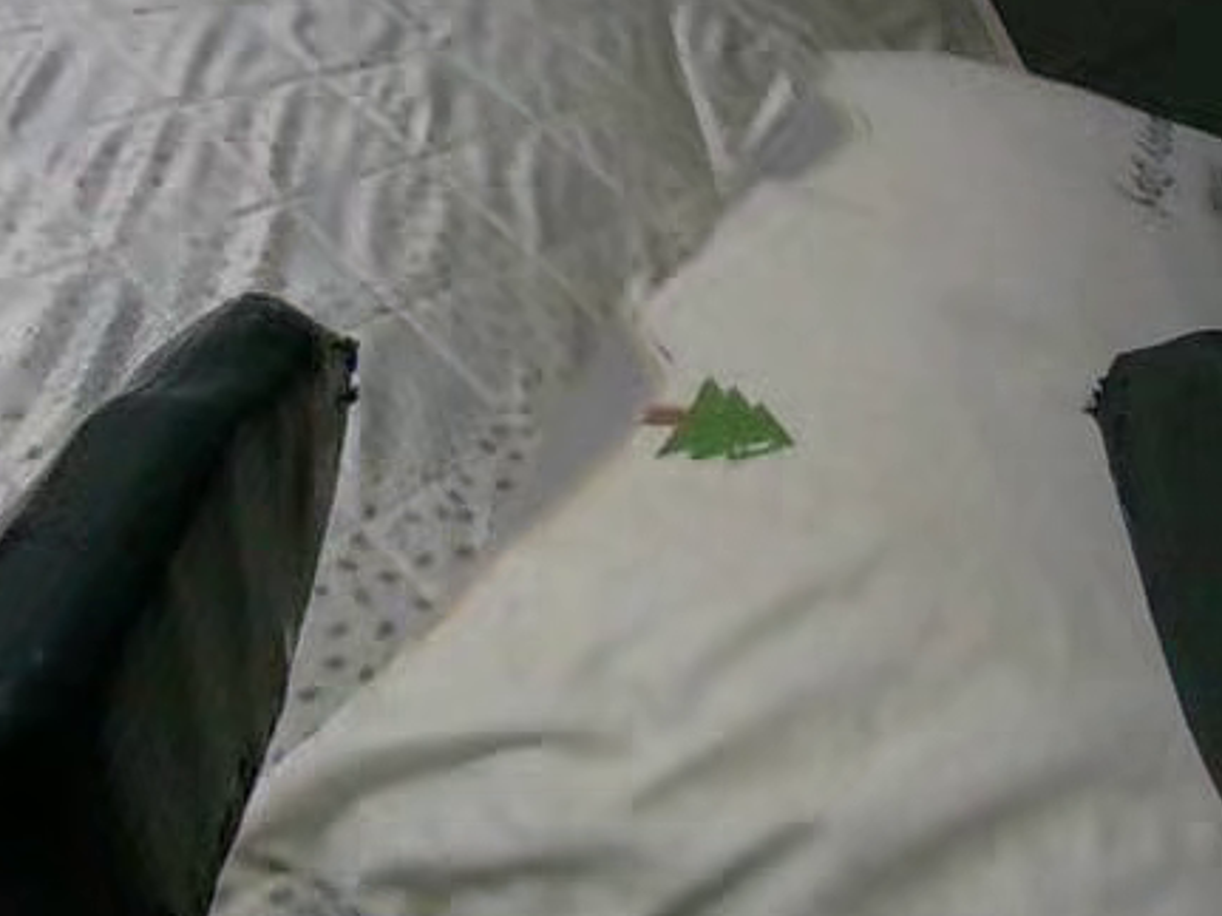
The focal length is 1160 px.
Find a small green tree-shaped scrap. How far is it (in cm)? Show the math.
Location: (721, 423)
Edges: (642, 419), (781, 419)
Span in the image = 781 − 642 = 139 px
Physical span ≈ 5.2 cm
Distance = focal length × physical span / span in the image = 1160 × 5.2 / 139 = 43.4 cm
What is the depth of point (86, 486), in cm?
6.7
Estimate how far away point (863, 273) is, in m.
0.475
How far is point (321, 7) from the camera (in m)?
0.782
